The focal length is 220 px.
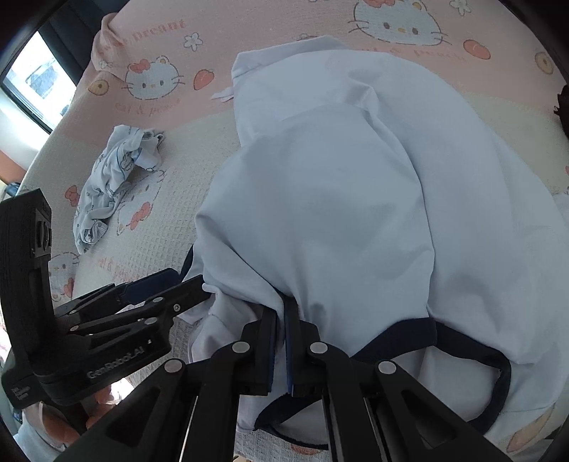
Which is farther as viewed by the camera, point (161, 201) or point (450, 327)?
point (161, 201)

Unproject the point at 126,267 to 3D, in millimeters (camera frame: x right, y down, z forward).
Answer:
(-202, 26, 227)

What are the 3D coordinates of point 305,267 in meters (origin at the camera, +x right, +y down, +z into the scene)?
(0.011, 0.010, 0.113)

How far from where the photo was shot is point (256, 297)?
0.113 m

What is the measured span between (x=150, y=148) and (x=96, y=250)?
208 mm

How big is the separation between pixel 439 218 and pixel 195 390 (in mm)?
141

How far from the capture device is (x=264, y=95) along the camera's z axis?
7.17 inches

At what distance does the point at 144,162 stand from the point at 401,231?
1.149 feet

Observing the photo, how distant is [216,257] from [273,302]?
0.131 feet

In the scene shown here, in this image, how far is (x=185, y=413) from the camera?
54mm

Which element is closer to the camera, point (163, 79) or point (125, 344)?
point (125, 344)

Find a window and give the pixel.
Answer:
(36, 78)

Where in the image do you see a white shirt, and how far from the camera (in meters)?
(355, 198), 0.110 meters

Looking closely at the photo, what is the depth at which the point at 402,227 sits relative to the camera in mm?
105

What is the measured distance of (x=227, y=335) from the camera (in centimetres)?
11.3

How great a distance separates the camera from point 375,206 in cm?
10.8

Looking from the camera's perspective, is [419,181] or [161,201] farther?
[161,201]

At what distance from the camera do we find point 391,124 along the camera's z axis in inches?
4.70

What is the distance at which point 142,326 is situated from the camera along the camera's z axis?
85 mm
